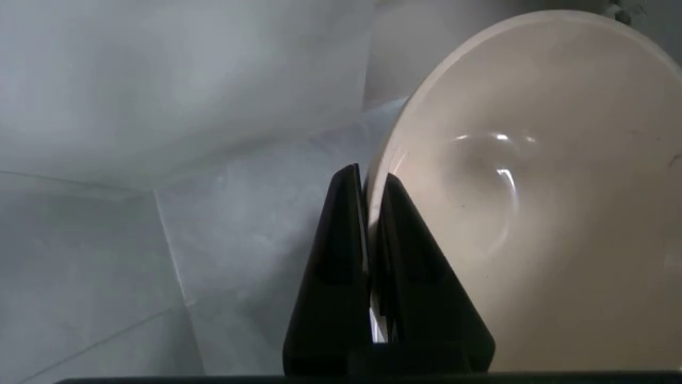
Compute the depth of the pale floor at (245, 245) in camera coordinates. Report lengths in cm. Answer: approximately 68.2 cm
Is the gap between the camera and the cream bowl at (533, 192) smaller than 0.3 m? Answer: yes
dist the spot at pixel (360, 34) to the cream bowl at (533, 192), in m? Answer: approximately 0.221 m
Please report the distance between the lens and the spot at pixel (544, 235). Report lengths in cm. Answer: approximately 16.3 cm
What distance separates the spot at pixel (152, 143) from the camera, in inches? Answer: approximately 15.6 in
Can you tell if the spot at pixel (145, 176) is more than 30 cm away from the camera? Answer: yes
